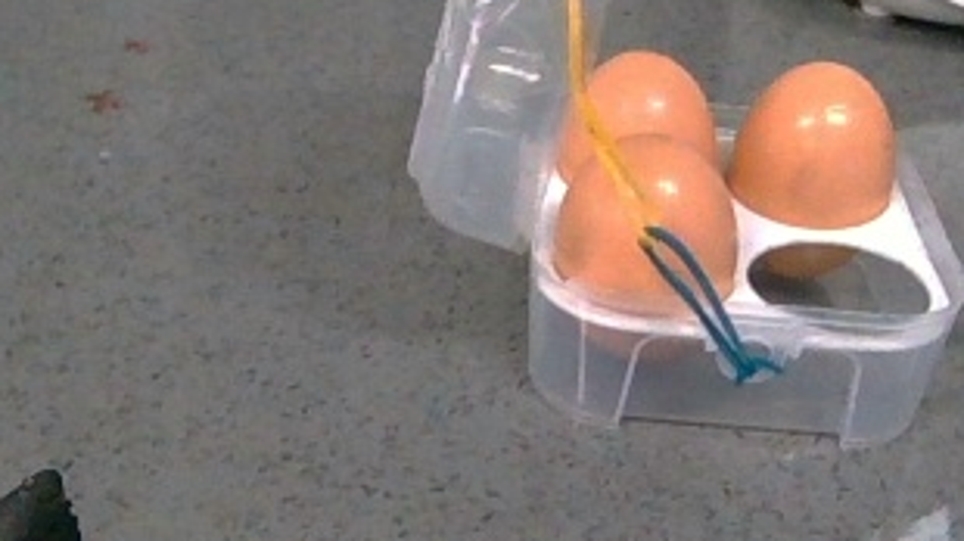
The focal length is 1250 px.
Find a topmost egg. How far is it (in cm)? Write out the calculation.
Location: (816, 144)
Opposite edges: (735, 146), (894, 146)
Span in the image = 894 - 735 = 159 px
True span ~ 3.8 cm
Depth = focal length * true span / span in the image = 1250 * 3.8 / 159 = 29.9 cm
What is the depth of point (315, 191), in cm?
37.5
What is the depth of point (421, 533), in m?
0.255
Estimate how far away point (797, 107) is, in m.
0.306
